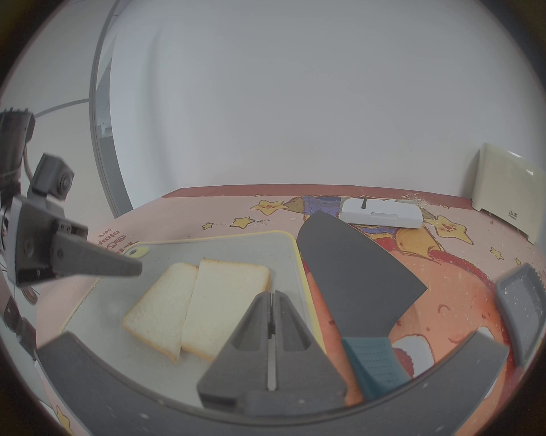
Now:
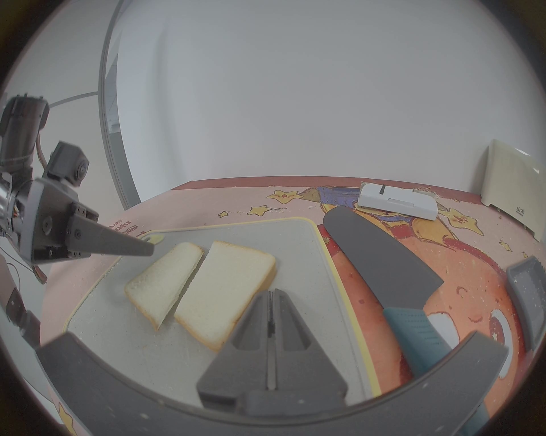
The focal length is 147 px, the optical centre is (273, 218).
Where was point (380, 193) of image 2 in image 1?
[362, 208]
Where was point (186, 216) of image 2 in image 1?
[172, 227]
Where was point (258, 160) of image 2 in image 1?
[246, 168]
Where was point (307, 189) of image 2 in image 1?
[293, 199]
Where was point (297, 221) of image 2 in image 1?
[277, 235]
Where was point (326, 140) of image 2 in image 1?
[313, 148]
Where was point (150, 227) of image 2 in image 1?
[137, 238]
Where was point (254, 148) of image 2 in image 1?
[243, 155]
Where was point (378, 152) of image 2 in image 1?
[365, 159]
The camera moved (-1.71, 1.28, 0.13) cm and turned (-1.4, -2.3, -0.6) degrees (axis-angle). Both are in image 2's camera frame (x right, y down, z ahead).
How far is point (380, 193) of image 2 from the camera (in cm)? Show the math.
In image 1: (362, 208)
Lens distortion: too large to triangulate
Depth ≈ 16.8 cm
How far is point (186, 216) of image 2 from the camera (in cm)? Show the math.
In image 1: (172, 227)
Lens distortion: too large to triangulate
Depth ≈ 24.3 cm
